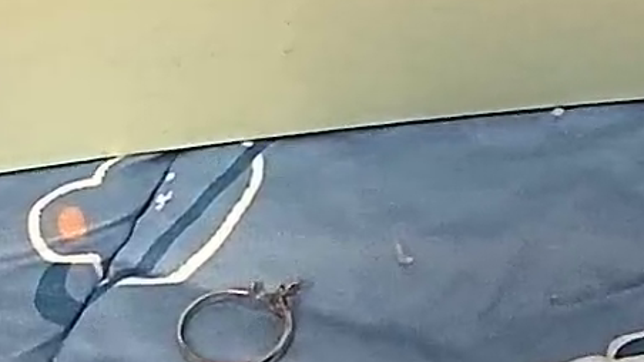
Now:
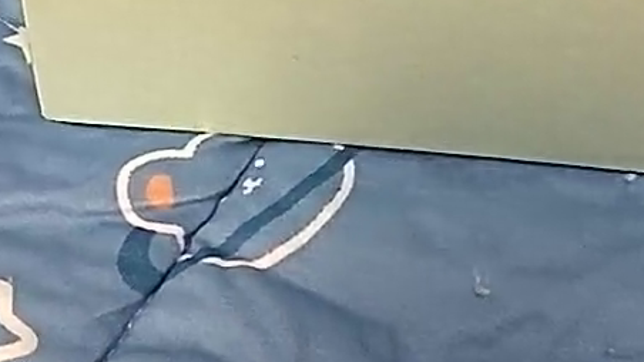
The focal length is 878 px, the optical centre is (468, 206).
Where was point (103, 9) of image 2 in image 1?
out of view
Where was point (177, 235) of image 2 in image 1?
[93, 263]
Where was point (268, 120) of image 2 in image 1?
[172, 131]
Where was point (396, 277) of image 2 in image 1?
[314, 260]
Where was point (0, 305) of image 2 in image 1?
out of view
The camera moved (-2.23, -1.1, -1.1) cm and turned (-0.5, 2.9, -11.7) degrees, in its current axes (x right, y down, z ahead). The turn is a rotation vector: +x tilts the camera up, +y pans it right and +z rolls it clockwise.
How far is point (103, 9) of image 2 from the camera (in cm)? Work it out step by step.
In image 1: out of view, so can't triangulate
Depth: about 14.8 cm
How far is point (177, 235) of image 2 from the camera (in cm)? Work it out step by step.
In image 1: (93, 263)
Lens distortion: too large to triangulate
Depth: about 15.4 cm
